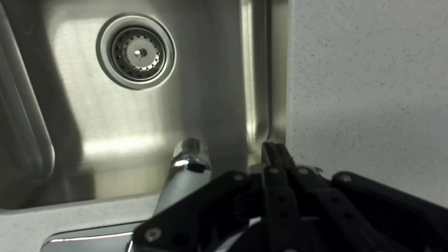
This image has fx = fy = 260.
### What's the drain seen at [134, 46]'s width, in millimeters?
around 119 millimeters

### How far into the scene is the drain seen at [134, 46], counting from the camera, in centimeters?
around 41.8 centimeters

